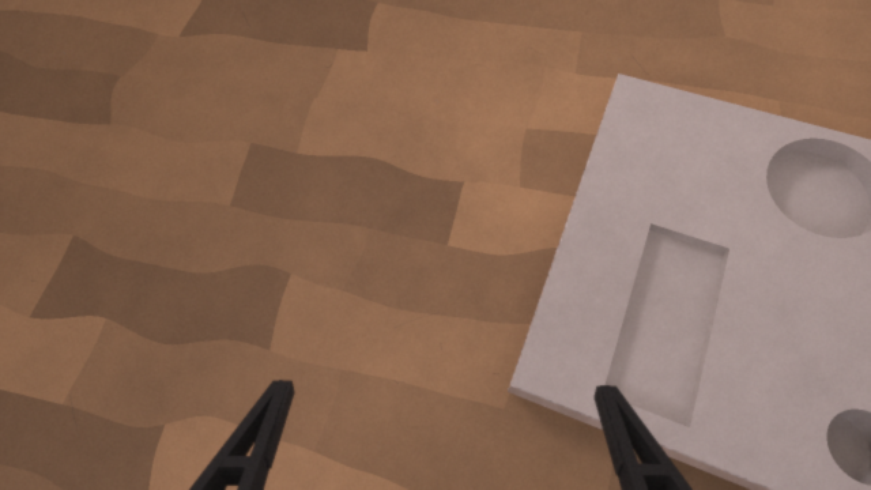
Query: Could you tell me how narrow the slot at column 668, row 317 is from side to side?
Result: Roughly 34 millimetres
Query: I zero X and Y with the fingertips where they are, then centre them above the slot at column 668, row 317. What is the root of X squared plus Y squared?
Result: Roughly 98 millimetres
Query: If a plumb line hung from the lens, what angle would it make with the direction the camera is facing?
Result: Roughly 23°
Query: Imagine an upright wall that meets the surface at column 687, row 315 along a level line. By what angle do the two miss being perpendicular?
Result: Roughly 0°
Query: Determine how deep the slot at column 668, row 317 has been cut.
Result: Roughly 6 millimetres
